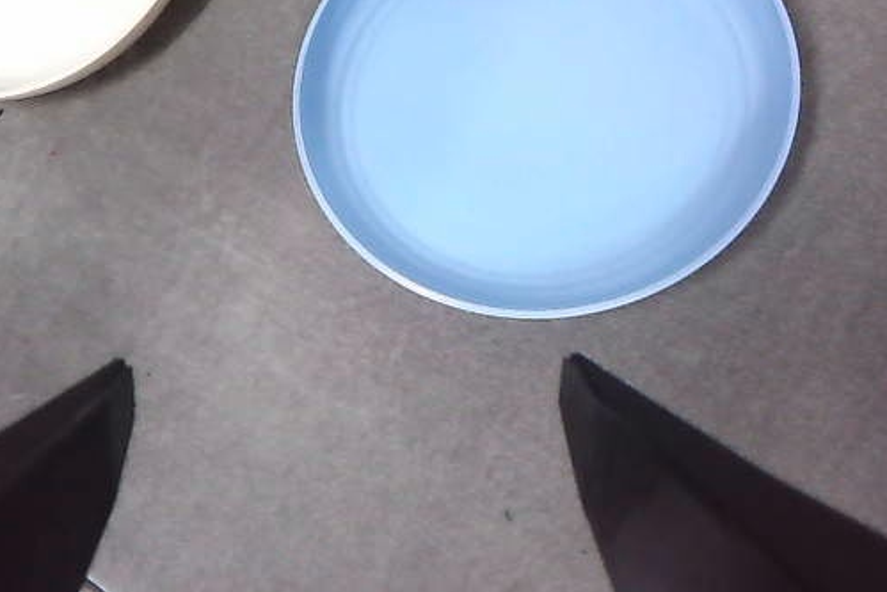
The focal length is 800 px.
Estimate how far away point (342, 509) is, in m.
0.316
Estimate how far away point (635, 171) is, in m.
0.325
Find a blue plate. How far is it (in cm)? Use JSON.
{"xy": [548, 86], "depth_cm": 34.7}
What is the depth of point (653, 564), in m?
0.093
